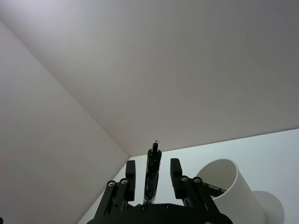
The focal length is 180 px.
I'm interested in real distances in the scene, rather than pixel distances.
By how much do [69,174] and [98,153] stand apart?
16.6 cm

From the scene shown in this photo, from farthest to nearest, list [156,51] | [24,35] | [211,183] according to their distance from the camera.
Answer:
[24,35]
[156,51]
[211,183]

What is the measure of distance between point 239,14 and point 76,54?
61.5 centimetres

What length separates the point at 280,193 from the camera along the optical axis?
0.388 metres

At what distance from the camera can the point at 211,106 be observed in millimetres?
579

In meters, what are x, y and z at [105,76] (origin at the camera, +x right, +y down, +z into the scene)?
(-0.182, -0.143, 0.744)

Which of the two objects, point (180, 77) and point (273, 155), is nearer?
point (273, 155)

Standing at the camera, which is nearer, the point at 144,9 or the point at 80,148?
the point at 144,9

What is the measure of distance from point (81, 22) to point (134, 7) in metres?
0.234

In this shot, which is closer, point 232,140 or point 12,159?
point 232,140

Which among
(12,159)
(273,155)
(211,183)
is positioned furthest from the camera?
(12,159)

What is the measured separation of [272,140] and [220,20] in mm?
346

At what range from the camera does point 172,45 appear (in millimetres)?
531

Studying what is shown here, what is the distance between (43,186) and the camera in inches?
30.33

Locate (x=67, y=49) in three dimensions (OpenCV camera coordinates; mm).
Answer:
(-347, -263, 763)

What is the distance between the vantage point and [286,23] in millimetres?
358

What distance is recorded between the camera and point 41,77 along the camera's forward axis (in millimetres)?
865

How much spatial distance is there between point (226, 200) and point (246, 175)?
0.231 meters

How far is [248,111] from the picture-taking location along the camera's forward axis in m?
0.510

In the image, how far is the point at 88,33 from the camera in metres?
0.645

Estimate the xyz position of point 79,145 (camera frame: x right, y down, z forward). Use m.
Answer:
(-0.345, 0.163, 0.893)

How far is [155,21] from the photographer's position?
1.662 feet

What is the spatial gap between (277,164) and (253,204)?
173mm
